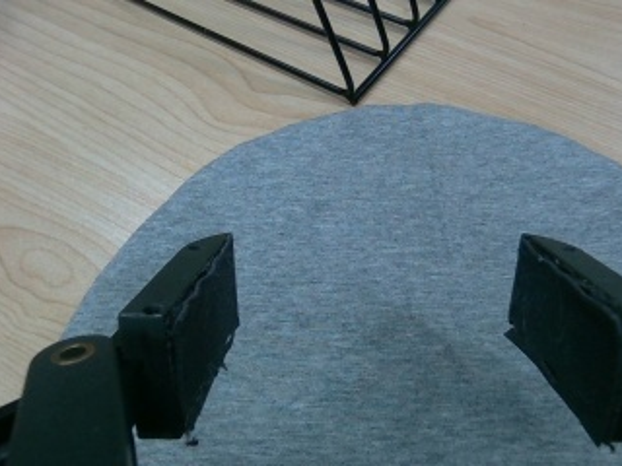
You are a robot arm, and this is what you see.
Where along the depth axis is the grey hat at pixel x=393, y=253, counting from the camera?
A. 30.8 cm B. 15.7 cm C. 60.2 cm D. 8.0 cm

B

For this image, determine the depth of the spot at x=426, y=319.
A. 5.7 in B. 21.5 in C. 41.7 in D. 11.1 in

A

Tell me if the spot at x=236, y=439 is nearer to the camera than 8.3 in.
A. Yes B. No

A

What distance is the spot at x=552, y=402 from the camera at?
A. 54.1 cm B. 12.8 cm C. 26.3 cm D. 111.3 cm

B

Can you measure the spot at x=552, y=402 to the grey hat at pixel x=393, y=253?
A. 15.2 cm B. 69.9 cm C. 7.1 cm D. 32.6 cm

C

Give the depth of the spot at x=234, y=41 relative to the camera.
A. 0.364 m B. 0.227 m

B

